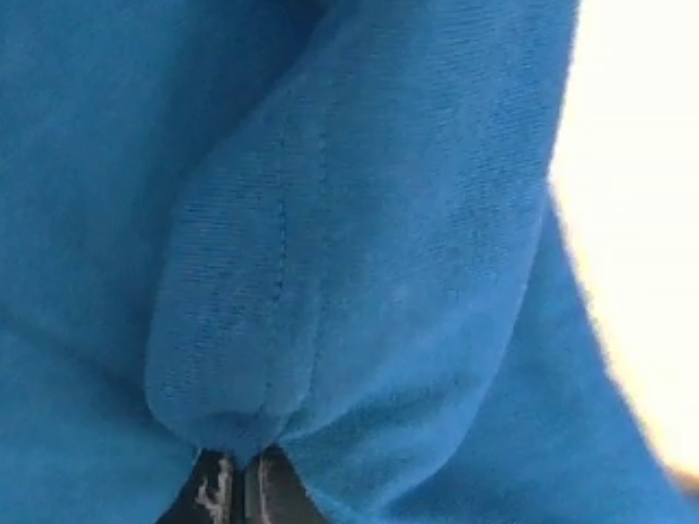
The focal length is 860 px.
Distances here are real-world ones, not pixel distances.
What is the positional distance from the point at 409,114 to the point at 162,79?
0.04 metres

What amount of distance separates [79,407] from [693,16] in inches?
5.12

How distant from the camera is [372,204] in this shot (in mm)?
134

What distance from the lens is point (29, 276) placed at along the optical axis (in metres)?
0.13

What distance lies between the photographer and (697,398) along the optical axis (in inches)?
7.88

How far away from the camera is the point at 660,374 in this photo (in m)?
0.19

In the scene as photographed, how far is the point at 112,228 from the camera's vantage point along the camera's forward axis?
0.13 meters

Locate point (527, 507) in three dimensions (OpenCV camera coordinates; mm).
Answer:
(38, 53, 183)

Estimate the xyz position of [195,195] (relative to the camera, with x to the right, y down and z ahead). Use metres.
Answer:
(-0.024, -0.010, 0.135)

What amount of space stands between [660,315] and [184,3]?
118 mm

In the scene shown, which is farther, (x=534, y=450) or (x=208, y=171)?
(x=534, y=450)

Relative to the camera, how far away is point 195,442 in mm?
140

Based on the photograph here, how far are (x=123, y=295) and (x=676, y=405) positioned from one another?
12.9 cm

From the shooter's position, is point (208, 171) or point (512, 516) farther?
point (512, 516)

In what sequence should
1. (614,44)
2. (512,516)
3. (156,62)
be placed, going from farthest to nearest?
(512,516)
(614,44)
(156,62)

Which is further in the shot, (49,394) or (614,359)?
(614,359)

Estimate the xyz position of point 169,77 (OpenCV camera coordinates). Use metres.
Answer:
(-0.027, -0.028, 0.131)

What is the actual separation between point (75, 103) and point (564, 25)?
0.251 ft

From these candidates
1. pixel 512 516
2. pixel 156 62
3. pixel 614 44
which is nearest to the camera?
pixel 156 62

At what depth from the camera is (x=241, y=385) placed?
0.14 metres

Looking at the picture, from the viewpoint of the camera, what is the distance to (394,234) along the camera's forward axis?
0.447 feet

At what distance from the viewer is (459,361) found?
0.15 m

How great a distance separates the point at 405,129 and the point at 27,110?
5.6 cm
